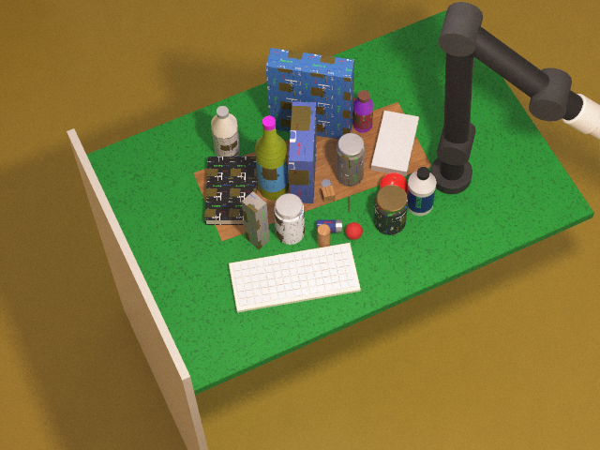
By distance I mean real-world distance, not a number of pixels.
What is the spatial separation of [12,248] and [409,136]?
1.571 meters

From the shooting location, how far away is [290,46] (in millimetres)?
4659

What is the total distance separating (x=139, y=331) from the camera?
3.833 meters

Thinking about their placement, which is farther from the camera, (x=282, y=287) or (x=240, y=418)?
(x=240, y=418)

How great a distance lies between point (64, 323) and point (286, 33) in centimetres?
132.9

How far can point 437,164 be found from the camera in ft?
10.792

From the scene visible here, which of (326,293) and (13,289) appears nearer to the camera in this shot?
(326,293)

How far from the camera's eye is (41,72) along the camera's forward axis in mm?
4625

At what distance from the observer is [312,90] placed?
3.200 metres

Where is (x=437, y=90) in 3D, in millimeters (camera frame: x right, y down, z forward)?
(360, -352, 3439)

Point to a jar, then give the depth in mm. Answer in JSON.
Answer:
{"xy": [350, 159], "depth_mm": 3185}

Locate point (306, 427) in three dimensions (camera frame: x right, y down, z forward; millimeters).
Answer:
(18, 612, 3974)

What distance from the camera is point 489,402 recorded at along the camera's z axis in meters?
4.001

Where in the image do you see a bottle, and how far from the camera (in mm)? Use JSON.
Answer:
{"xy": [225, 133], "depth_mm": 3233}

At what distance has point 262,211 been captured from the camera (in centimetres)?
308.7

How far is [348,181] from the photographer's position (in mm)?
3274

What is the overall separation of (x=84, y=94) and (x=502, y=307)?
1619 mm

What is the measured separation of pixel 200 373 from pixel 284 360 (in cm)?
103.2
